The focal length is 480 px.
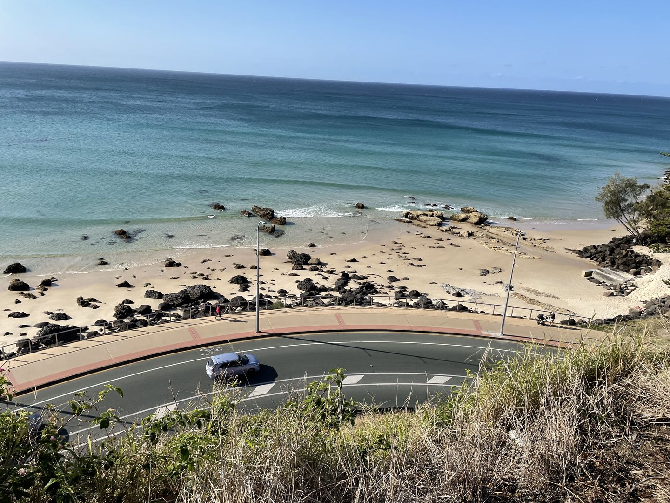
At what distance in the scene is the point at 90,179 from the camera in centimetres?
6962

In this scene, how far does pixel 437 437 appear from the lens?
341 inches

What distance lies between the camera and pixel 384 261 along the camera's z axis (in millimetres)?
48375

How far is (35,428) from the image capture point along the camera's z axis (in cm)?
984

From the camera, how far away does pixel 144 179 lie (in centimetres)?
7256

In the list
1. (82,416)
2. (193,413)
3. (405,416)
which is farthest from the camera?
(82,416)

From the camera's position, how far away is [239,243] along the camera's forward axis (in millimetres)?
53094

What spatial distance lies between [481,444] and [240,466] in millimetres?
3990

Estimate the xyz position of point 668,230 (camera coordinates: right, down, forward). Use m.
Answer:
(22.52, -1.40, 32.19)

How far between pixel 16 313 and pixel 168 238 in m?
21.0

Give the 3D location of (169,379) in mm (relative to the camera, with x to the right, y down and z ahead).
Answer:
(-7964, 6171, 22969)

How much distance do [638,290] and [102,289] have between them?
4473 cm

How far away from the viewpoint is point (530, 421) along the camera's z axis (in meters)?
9.13

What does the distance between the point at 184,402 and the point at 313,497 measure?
1587 centimetres

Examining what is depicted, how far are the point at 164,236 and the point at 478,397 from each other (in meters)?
49.3

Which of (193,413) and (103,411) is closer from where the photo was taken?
(193,413)

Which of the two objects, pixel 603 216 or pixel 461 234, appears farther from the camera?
pixel 603 216

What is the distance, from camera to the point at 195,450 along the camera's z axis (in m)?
7.76

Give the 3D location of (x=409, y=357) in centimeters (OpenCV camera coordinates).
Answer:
(418, 594, 2667)

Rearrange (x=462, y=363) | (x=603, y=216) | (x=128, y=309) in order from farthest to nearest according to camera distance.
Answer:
(x=603, y=216) > (x=128, y=309) > (x=462, y=363)

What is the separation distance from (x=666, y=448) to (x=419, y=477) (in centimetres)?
412

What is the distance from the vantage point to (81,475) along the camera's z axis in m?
6.29

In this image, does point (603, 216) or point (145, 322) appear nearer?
point (145, 322)
